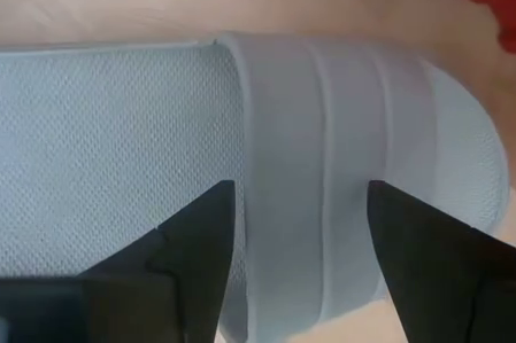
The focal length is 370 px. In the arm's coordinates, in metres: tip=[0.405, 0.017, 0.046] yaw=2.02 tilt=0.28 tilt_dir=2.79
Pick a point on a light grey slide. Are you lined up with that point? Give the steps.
Light grey slide: pixel (71, 141)
Where the gripper would land: (298, 184)
Gap right in the image: about -0.076 m
Gap up in the image: about 0.011 m
Image right, in the arm's axes = (cos(yaw), sin(yaw)) = (cos(2.02), sin(2.02)) = (-0.434, 0.901)
Image up, in the arm's axes = (-sin(yaw), cos(yaw)) = (-0.901, -0.434)
Move = gap right * image right + gap up * image up = -0.076 * (-0.434, 0.901) + 0.011 * (-0.901, -0.434) = (0.023, -0.073) m
Goal = tip + move = (0.405, 0.017) + (0.023, -0.073) = (0.428, -0.056) m
Length of the move = sqrt(0.023^2 + (-0.073)^2) = 0.077 m
Lined up (within 0.02 m)? 0.077 >= 0.02, so no
